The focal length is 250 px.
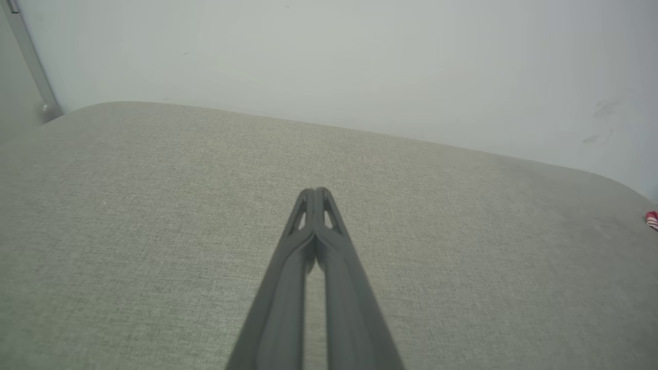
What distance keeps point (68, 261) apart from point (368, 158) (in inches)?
12.69

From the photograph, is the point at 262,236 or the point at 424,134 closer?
the point at 262,236

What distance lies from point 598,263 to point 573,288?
0.235ft

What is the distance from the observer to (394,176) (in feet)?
1.091

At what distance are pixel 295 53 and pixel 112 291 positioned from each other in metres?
0.521

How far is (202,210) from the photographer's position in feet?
0.756

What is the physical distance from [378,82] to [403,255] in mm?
462

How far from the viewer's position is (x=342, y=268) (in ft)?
0.224

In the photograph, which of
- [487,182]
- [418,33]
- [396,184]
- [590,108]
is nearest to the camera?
[396,184]

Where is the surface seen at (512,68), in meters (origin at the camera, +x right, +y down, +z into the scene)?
(0.428, -0.249, 0.569)

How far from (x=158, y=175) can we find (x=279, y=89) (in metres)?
0.394

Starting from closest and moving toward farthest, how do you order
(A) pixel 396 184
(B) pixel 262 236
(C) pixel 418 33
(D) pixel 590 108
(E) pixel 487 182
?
(B) pixel 262 236, (A) pixel 396 184, (E) pixel 487 182, (C) pixel 418 33, (D) pixel 590 108

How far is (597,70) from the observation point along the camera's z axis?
57.0cm

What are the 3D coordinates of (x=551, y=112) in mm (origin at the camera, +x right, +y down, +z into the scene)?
(580, -164, 633)

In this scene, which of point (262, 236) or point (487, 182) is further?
point (487, 182)

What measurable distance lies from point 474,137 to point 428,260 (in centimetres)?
56.7

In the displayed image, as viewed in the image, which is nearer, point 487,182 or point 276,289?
point 276,289

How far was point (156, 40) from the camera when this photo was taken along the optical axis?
1.731 feet

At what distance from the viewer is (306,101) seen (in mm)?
609

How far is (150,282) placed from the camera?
0.564 ft

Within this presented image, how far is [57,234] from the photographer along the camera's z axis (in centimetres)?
18.8

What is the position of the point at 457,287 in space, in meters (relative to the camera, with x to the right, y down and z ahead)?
(0.110, 0.095, 0.212)

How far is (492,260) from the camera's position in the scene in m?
0.240
